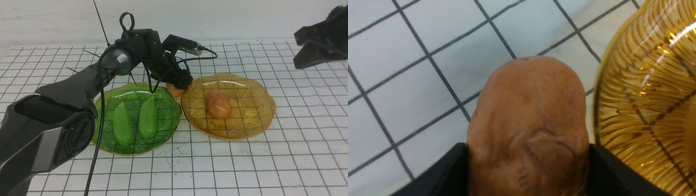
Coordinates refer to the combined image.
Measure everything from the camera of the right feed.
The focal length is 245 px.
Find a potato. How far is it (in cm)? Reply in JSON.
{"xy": [530, 117], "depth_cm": 9.7}
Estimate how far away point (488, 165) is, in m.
0.10
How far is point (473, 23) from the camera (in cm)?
17.9
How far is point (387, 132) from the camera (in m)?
0.16
